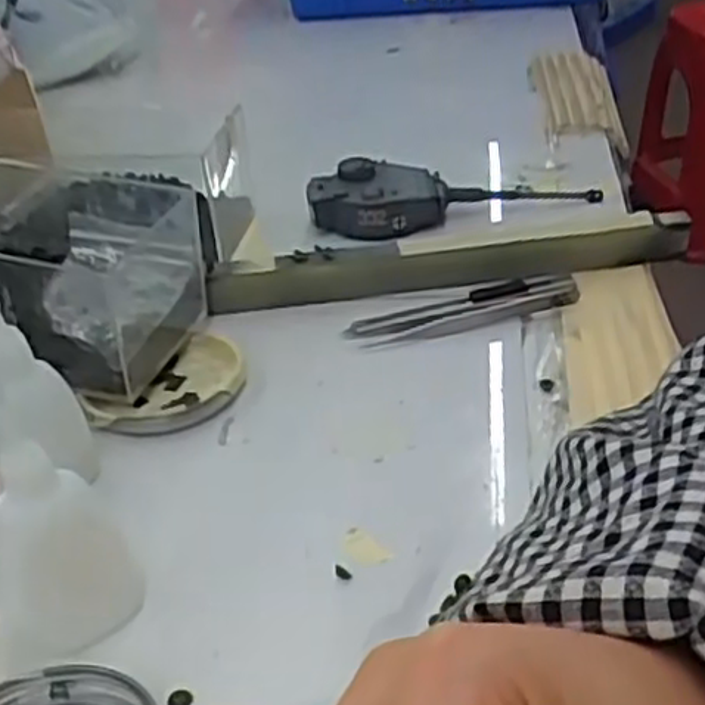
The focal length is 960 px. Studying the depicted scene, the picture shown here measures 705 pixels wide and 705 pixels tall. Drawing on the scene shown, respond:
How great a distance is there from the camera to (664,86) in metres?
2.230

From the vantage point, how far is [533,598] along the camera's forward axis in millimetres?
214

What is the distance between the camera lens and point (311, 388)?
1.593ft

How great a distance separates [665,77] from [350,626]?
2138 mm

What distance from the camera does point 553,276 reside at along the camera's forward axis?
0.561 meters

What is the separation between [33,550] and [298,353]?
0.202 meters

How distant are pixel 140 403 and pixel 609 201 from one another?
1.106ft

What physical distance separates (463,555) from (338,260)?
0.219 m

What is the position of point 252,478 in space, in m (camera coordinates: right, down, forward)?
(-0.044, 0.056, 0.432)

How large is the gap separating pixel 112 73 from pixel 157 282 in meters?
0.562

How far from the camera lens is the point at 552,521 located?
11.25 inches

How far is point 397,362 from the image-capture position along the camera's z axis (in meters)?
0.501

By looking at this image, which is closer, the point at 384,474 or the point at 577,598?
the point at 577,598

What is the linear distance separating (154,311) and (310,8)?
2.176 ft

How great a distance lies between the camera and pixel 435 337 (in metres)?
0.520

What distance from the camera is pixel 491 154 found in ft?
4.234

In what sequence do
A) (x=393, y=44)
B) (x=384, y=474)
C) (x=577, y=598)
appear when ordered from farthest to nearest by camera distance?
(x=393, y=44), (x=384, y=474), (x=577, y=598)

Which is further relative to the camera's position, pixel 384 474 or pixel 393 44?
pixel 393 44

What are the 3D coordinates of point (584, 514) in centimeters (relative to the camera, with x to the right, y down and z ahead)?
(6.7, 4.7, 27.2)

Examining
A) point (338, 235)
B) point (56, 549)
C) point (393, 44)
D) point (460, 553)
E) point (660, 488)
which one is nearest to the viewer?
point (660, 488)

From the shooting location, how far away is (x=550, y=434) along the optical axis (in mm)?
439

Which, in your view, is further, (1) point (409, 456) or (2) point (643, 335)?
(2) point (643, 335)

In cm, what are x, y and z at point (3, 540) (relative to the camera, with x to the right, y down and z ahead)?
(-11.9, 6.5, 33.9)
